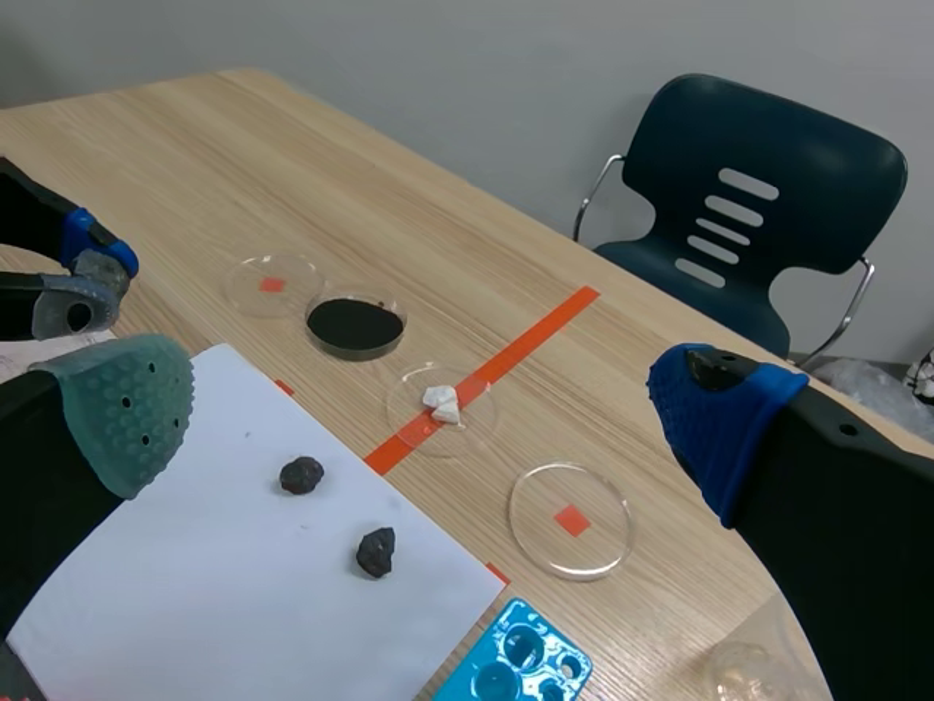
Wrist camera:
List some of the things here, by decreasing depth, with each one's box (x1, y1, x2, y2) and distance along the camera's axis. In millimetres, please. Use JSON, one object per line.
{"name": "clear plastic bag", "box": [814, 359, 934, 443], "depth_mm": 1549}
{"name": "dark blue chair", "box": [574, 74, 908, 365], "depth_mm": 1070}
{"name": "clear petri dish", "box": [225, 254, 324, 318], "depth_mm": 533}
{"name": "petri dish with black powder", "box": [306, 286, 407, 362], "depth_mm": 504}
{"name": "clear petri dish", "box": [387, 362, 498, 457], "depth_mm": 466}
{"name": "white chunk", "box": [422, 386, 457, 409], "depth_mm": 451}
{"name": "white chunk", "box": [431, 399, 460, 425], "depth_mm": 444}
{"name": "white paper sheet", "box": [0, 332, 115, 383], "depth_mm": 421}
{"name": "clear petri dish", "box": [508, 461, 635, 581], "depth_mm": 408}
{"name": "dark grey rock", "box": [280, 457, 324, 495], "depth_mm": 378}
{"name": "white paper sheet", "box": [10, 346, 502, 701], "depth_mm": 351}
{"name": "dark grey rock", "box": [356, 527, 395, 578], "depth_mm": 349}
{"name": "clear plastic cup", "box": [705, 593, 832, 701], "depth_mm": 325}
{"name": "blue plastic tray", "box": [433, 599, 593, 701], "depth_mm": 268}

